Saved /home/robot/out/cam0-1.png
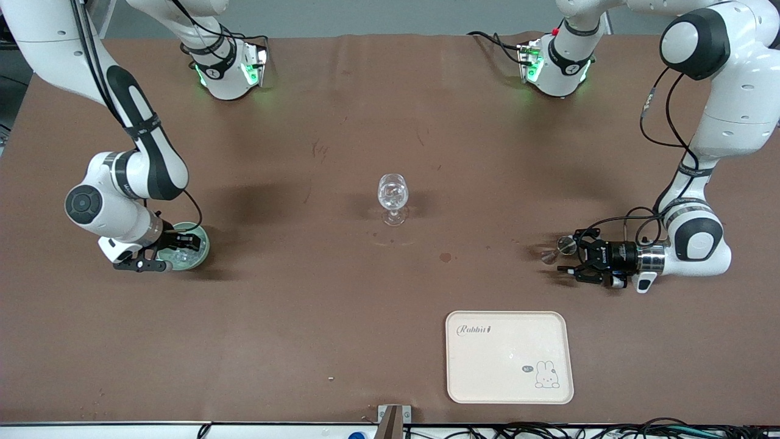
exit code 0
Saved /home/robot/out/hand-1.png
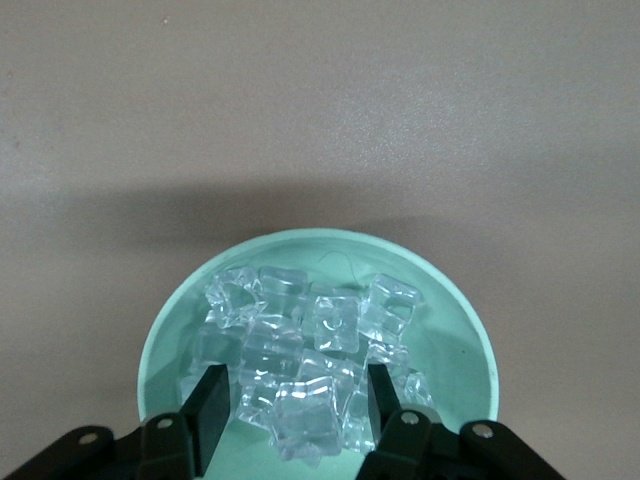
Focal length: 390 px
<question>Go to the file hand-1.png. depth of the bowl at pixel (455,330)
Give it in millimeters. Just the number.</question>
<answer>157</answer>
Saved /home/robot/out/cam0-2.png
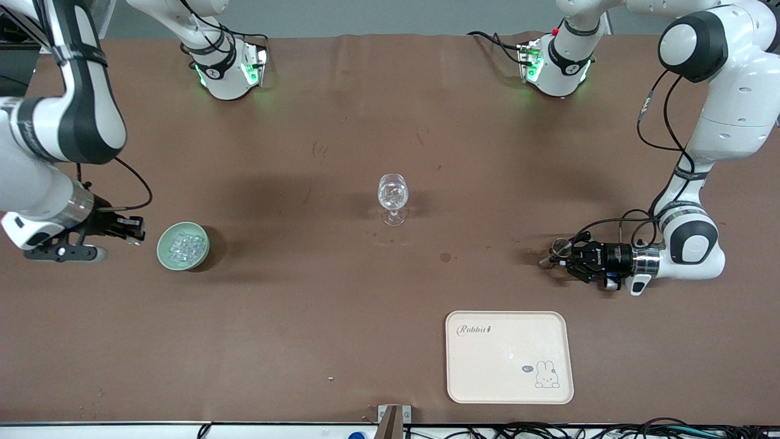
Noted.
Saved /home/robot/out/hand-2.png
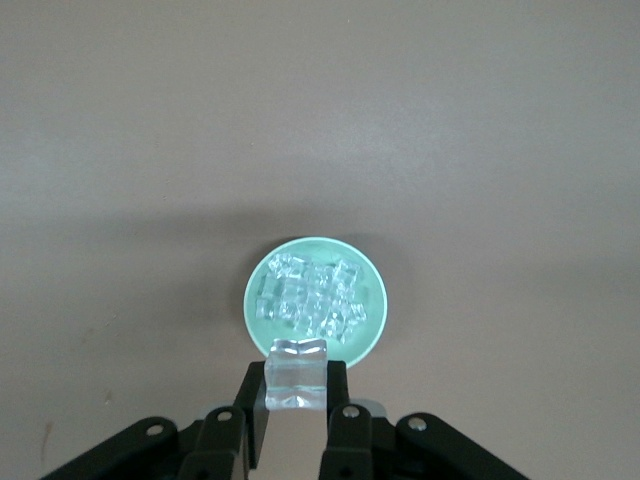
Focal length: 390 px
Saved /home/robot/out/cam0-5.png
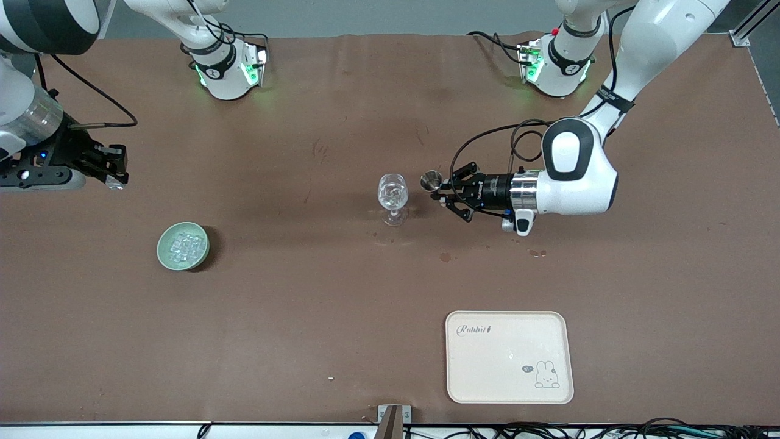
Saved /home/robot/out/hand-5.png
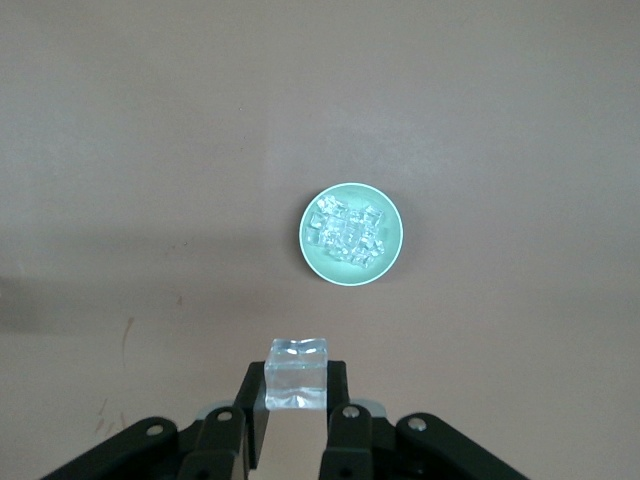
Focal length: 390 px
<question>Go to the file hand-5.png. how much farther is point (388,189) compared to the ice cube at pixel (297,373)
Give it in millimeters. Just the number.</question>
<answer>405</answer>
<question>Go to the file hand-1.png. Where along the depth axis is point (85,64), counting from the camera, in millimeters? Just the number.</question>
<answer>174</answer>
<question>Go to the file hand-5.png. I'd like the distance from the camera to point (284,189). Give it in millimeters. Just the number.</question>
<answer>543</answer>
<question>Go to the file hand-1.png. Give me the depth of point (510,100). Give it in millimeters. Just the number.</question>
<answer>177</answer>
